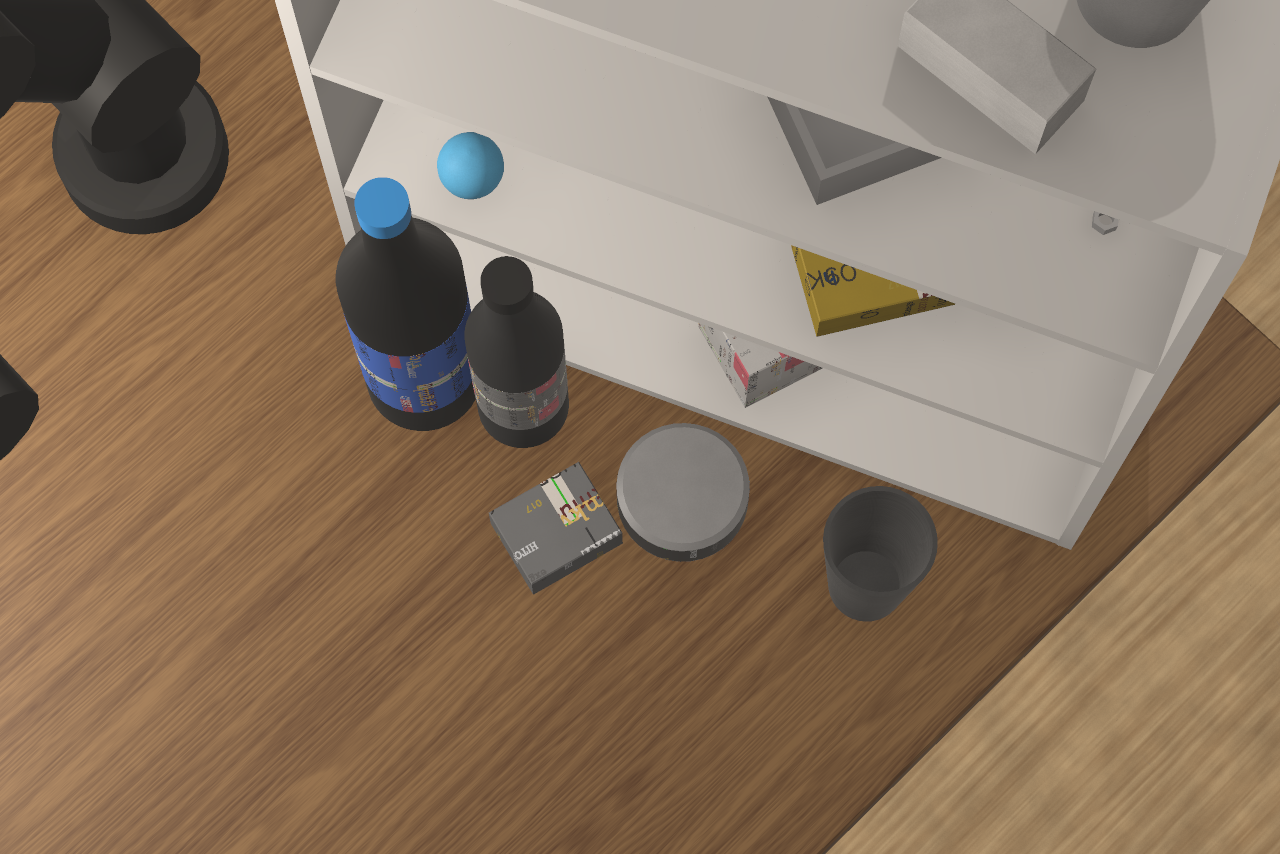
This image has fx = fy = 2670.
depth to the bottle seen at [516, 357]: 5 feet
the can seen at [682, 492] depth from viewpoint: 6 feet
the box seen at [556, 528] camera distance: 6 feet
depth at point [286, 288]: 6 feet
distance camera to point [510, 467]: 6 feet
